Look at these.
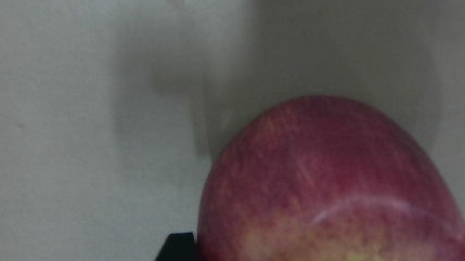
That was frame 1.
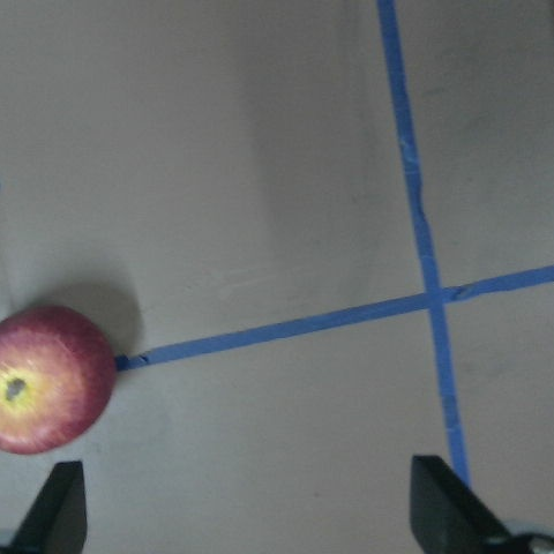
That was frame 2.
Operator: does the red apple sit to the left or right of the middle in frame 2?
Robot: left
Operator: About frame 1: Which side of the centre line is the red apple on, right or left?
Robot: right
